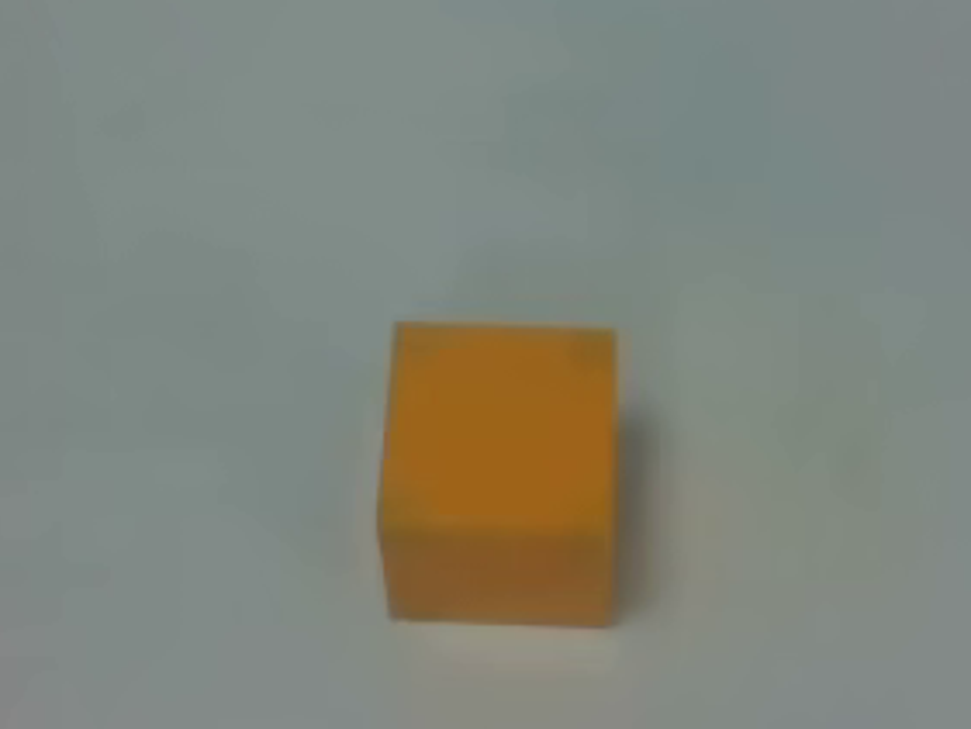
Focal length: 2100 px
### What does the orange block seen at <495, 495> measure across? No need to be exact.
0.04 metres

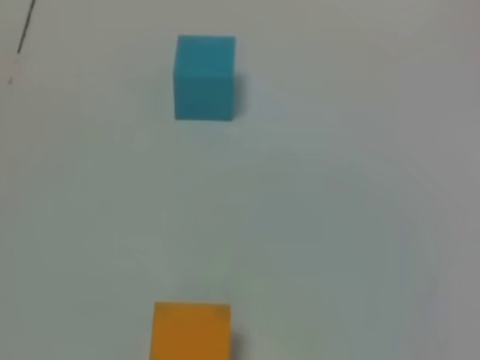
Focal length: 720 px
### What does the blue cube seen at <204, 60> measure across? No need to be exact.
0.04 metres

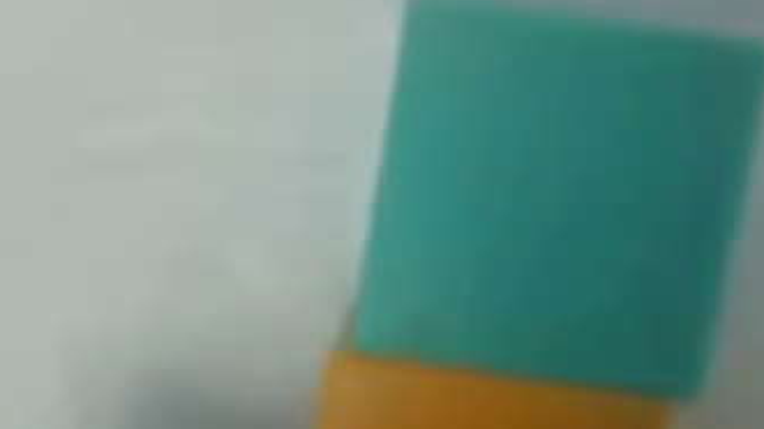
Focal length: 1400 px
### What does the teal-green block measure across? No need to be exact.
0.04 metres

